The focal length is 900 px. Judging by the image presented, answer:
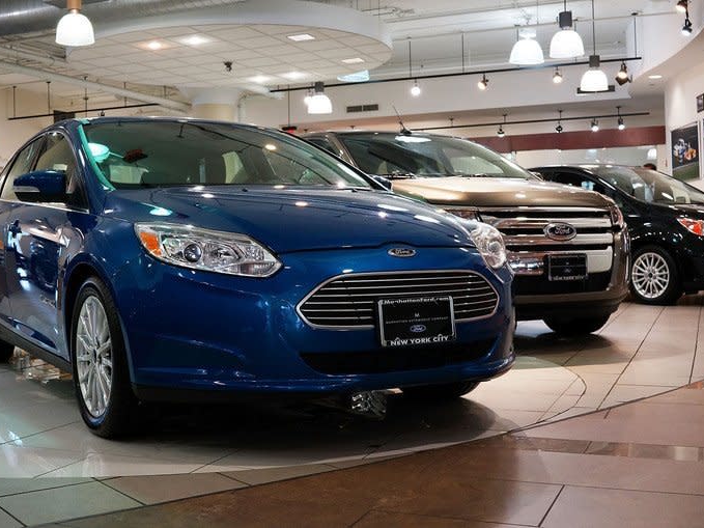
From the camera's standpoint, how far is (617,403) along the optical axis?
156 inches

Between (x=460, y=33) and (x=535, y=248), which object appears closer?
(x=535, y=248)

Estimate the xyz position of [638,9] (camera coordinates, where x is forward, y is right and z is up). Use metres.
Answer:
(16.43, 5.22, 4.64)

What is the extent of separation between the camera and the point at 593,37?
59.6ft

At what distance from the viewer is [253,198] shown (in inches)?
132

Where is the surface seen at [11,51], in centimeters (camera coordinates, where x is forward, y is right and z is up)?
(1637, -625, 391)

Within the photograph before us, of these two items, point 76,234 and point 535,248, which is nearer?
point 76,234

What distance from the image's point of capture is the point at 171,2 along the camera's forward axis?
11.2 metres

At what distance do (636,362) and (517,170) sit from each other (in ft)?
5.81

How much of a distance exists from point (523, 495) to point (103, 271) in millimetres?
1641

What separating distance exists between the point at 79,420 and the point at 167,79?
47.4 ft

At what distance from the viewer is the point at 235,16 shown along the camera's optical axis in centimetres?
1270

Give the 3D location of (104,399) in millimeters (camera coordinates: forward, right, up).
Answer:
(3331, -926, -507)

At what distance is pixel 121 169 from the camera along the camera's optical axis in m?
3.66

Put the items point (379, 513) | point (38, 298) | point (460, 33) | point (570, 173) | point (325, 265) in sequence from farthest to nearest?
point (460, 33) → point (570, 173) → point (38, 298) → point (325, 265) → point (379, 513)

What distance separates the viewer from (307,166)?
4157 mm

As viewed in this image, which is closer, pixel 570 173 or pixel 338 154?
pixel 338 154

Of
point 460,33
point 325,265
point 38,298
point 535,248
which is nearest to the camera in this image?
point 325,265

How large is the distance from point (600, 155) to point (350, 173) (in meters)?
22.8

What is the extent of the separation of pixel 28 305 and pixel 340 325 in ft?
6.06

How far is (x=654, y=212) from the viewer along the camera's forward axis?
8.24 m

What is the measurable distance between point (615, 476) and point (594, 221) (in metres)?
2.81

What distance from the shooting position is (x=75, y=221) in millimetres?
3535
